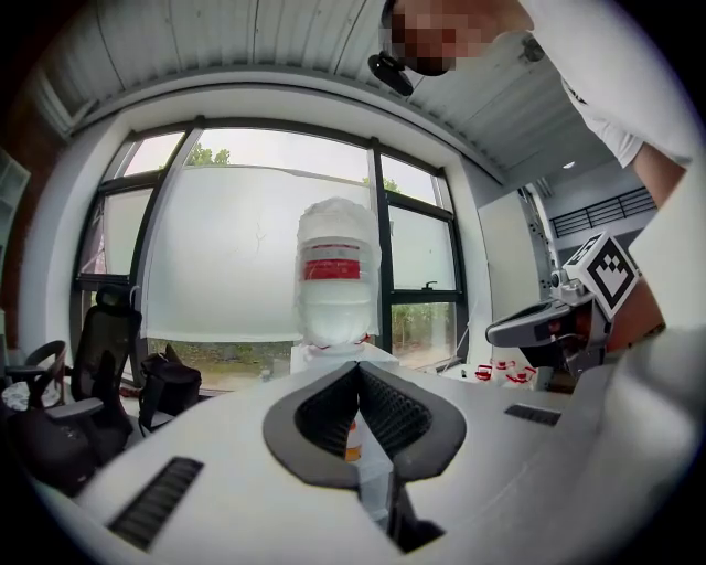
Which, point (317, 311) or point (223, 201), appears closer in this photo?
point (317, 311)

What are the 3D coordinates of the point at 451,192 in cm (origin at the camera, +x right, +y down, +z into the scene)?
(107.8, -96.6, 154.8)

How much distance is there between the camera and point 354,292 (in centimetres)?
44.8

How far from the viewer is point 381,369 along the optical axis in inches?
3.77

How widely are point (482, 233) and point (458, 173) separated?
74.9cm

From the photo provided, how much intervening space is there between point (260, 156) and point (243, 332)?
128.3 centimetres

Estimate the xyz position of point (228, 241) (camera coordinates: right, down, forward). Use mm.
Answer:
(-776, -244, 877)

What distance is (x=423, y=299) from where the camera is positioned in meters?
1.259

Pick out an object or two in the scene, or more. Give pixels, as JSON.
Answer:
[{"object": "cup", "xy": [353, 440]}]

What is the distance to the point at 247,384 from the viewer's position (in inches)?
32.06

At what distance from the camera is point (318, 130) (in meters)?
1.178

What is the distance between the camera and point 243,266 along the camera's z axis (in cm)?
89.4

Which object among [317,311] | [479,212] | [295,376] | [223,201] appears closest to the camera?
[295,376]

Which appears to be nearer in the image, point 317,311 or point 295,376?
point 295,376

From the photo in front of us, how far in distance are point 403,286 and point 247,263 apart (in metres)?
1.074

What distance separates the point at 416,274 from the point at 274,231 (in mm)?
1090

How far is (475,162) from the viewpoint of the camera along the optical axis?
1.544m

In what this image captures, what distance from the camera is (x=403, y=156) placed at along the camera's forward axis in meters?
1.480
